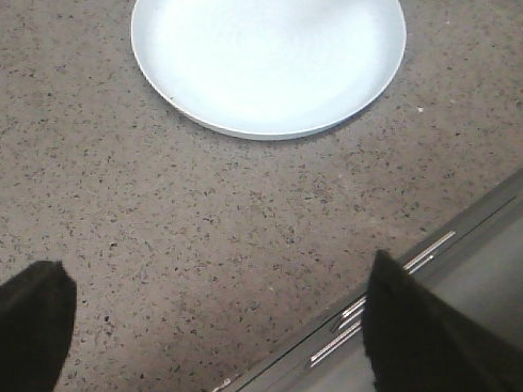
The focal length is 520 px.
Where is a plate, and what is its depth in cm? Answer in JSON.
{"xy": [267, 44], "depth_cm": 36.5}
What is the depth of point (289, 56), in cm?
35.9
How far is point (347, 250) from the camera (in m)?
0.296
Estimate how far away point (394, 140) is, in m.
0.330
